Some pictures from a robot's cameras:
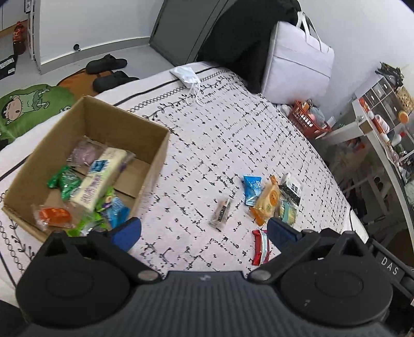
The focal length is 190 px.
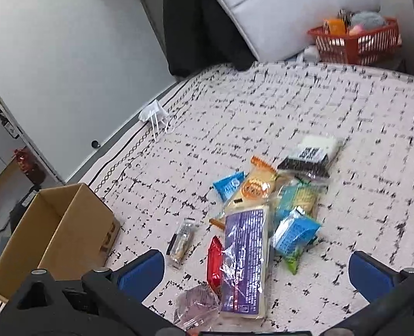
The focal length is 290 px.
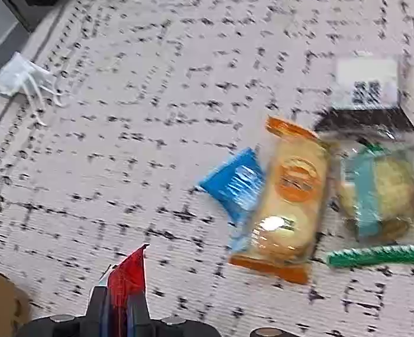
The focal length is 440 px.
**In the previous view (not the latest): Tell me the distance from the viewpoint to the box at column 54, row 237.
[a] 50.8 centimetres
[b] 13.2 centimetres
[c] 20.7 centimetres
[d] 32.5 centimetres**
d

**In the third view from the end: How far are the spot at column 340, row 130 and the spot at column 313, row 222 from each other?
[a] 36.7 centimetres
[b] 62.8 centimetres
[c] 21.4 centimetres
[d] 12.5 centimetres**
a

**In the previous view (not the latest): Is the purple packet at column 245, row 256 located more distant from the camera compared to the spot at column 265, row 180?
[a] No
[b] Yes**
a

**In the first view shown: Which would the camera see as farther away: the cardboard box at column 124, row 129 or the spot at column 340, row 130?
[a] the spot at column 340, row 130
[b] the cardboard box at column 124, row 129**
a

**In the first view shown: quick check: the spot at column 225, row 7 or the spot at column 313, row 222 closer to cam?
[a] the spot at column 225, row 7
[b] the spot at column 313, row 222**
b

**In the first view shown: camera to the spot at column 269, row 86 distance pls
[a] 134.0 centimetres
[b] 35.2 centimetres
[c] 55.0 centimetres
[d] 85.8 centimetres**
c

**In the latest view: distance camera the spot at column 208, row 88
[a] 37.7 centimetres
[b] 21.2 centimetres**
a

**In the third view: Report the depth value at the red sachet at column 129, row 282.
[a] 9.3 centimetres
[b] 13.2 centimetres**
b

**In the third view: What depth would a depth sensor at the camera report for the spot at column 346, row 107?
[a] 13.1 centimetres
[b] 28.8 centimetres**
b

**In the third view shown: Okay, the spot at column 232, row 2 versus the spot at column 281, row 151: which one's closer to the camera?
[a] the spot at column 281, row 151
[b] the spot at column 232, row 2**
a

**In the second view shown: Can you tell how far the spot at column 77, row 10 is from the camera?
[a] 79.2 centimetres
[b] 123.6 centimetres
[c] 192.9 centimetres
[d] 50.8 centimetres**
b

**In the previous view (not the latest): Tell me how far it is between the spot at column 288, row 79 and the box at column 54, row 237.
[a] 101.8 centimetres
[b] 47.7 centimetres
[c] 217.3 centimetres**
b

